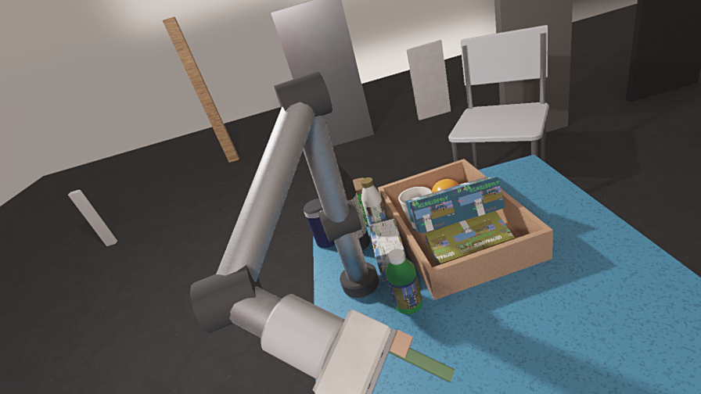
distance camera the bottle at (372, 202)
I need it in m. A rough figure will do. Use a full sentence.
The camera is separated from the bottle at (372, 202) by 0.93 m.
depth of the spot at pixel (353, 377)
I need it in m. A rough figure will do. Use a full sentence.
Relative to the camera, the spot at pixel (353, 377) sits at a depth of 0.39 m.
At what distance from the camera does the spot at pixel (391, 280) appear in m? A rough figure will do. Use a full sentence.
The spot at pixel (391, 280) appears at a camera distance of 0.71 m.
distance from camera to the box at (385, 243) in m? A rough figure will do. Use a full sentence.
The distance between the lens and the box at (385, 243) is 0.83 m.
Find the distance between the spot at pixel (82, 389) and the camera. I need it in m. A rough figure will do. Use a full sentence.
The distance from the camera to the spot at pixel (82, 389) is 1.74 m.
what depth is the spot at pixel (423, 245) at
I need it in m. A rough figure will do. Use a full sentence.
The range from the camera to the spot at pixel (423, 245) is 0.90 m.
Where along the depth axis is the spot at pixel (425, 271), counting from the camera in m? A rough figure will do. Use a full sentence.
The z-distance from the camera to the spot at pixel (425, 271) is 0.75 m.
